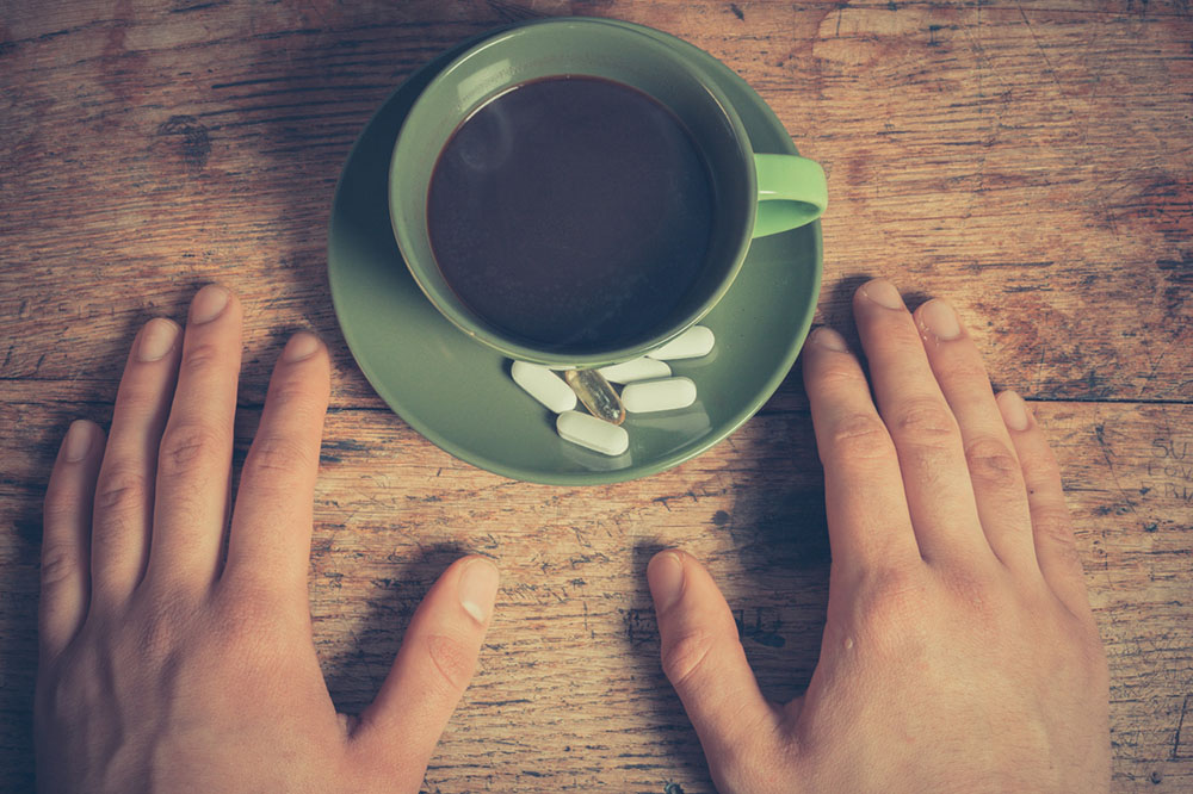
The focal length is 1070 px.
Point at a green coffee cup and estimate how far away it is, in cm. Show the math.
Pixel: (636, 68)
Opposite edges: (400, 140), (826, 193)
Size in pixels = √((826 - 400)² + (193 - 140)²) = 429 px
Real size ≈ 11.6 cm
Depth = focal length · real size / size in pixels = 1070 · 11.6 / 429 = 28.9 cm
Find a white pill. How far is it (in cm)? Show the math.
Pixel: (592, 433)
Opposite edges: (555, 420), (629, 446)
Size in pixels = √((629 - 555)² + (446 - 420)²) = 78 px
Real size ≈ 2.3 cm
Depth = focal length · real size / size in pixels = 1070 · 2.3 / 78 = 31.6 cm
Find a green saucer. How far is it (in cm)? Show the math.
Pixel: (481, 376)
Opposite edges: (334, 304), (803, 340)
Size in pixels = √((803 - 334)² + (340 - 304)²) = 470 px
Real size ≈ 13.9 cm
Depth = focal length · real size / size in pixels = 1070 · 13.9 / 470 = 31.6 cm
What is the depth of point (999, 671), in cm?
34.0
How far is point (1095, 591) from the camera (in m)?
0.356
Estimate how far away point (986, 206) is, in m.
0.360
